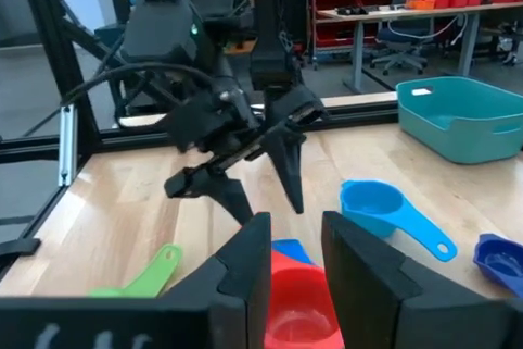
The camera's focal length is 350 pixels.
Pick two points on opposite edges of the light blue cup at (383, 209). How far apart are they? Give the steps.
True size ≈ 12.8 cm
Endpoints: (342, 189), (456, 246)
Size in the image = sqrt((456 - 342)^2 + (246 - 189)^2) = 127 px
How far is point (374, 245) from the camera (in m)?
0.08
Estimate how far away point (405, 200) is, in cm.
38.0
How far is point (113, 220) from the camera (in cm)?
45.5
